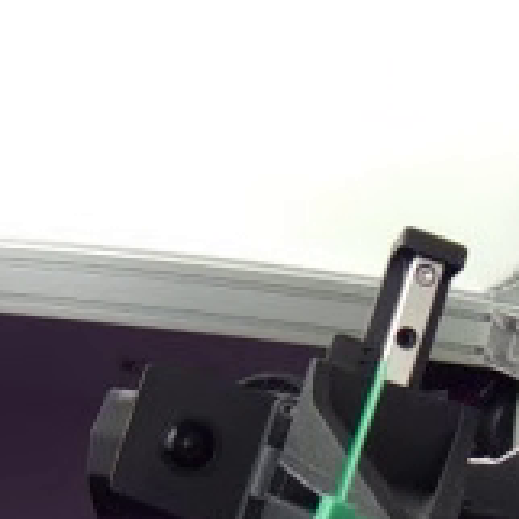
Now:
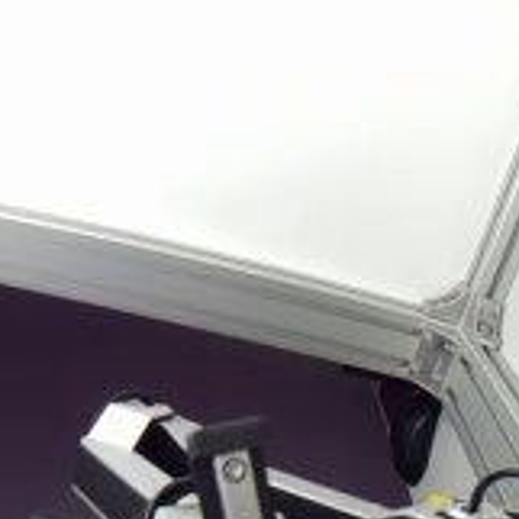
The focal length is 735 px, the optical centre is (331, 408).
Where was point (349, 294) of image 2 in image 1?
hidden
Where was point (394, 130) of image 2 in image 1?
[435, 126]
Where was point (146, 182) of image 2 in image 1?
[204, 204]
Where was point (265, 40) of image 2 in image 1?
[302, 54]
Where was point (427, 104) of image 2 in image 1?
[462, 98]
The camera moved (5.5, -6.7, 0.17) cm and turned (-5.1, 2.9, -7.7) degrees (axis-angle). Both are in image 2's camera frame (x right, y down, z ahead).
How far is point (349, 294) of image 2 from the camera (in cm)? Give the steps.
In image 1: hidden, so can't triangulate
Depth ≈ 78.9 cm
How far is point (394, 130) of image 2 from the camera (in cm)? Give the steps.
In image 1: (435, 126)
Lens distortion: too large to triangulate
Depth ≈ 73.4 cm
